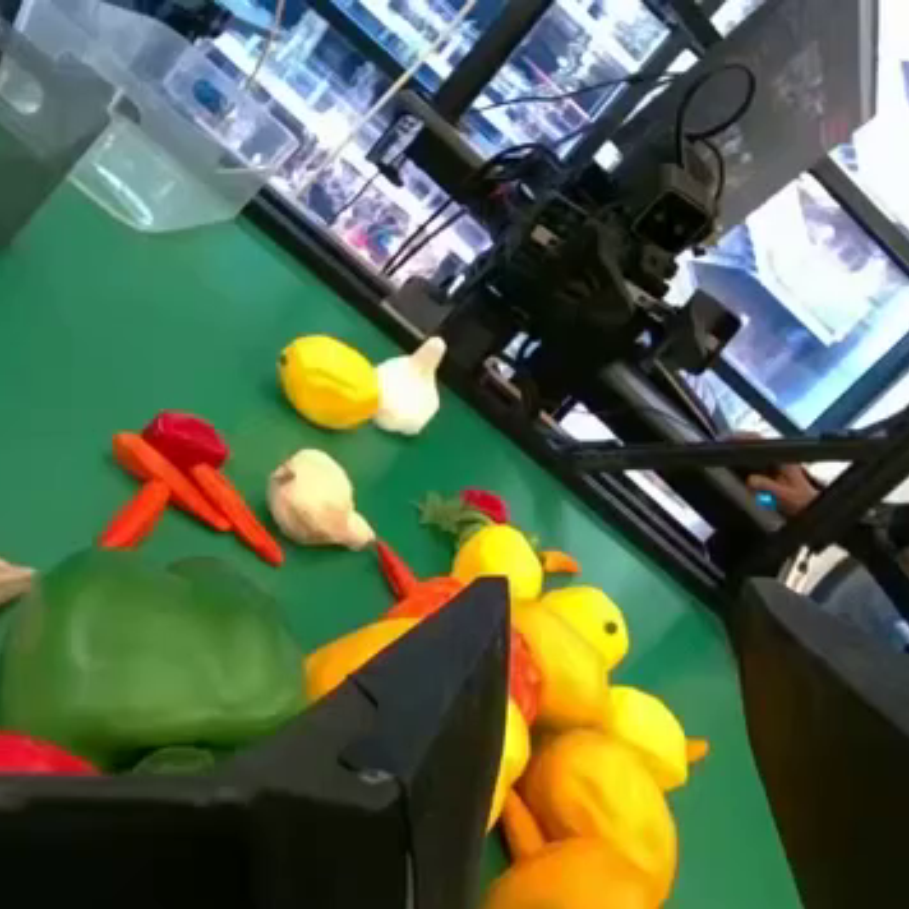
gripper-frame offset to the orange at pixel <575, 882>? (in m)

right by 0.007m / down by 0.190m / forward by 0.135m

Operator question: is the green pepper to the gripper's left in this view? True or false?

true

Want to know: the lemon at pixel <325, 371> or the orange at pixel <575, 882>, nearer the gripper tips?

the orange

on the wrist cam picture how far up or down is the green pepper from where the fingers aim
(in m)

down by 0.058m

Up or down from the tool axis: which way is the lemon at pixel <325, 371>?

down

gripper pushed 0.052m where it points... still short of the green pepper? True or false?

true

